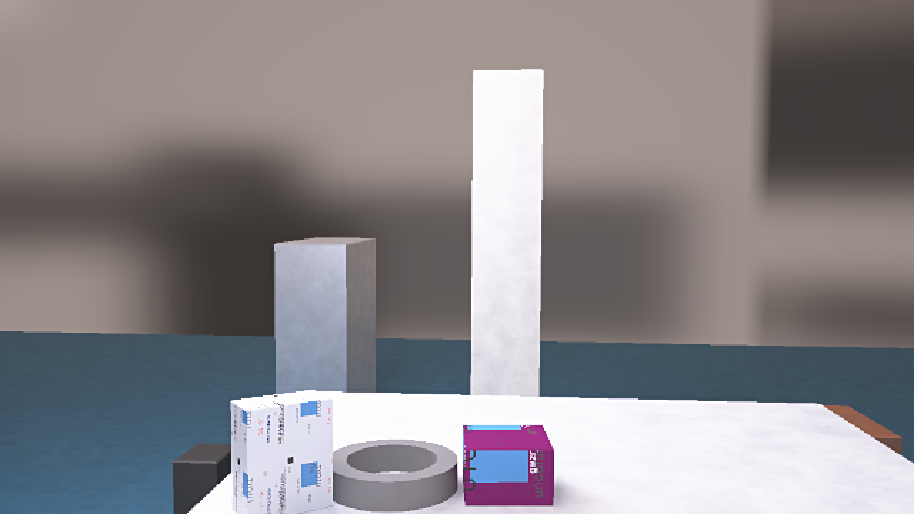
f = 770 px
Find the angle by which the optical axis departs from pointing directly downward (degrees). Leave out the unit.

87

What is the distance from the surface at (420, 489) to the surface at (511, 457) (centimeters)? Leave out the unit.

7

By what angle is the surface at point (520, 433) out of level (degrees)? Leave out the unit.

0

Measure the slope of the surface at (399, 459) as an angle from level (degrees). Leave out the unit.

90

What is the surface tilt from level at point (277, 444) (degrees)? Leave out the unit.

90

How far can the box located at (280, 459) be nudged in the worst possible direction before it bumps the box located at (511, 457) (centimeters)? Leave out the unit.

10

